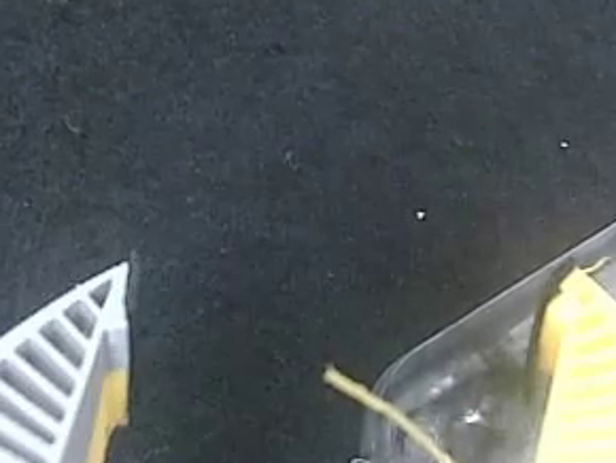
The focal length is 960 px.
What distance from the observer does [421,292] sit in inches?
8.38

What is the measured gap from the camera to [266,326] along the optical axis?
198 mm

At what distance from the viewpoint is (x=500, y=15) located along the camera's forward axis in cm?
24.7

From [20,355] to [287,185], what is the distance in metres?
0.106

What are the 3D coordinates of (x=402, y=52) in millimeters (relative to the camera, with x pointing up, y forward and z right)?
(43, 233, 23)

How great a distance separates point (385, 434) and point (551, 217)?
0.077m

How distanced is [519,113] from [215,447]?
0.111m

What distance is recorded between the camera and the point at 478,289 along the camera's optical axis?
21.7 centimetres

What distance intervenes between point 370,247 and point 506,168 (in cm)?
4.2

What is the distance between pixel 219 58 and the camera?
0.708 feet

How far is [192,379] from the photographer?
0.190 meters

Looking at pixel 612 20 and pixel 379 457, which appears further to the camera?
pixel 612 20

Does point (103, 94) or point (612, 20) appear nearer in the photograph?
point (103, 94)

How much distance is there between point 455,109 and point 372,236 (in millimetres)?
42

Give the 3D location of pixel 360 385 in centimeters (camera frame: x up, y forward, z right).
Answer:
(-3.1, 20.1, 1.0)

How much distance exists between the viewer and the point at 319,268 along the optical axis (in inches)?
8.13

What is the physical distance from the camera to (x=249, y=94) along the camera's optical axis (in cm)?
21.5

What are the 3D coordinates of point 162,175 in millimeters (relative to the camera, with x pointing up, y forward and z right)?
(12, 202, -31)

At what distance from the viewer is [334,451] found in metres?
0.195

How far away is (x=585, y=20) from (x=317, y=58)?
0.078 metres
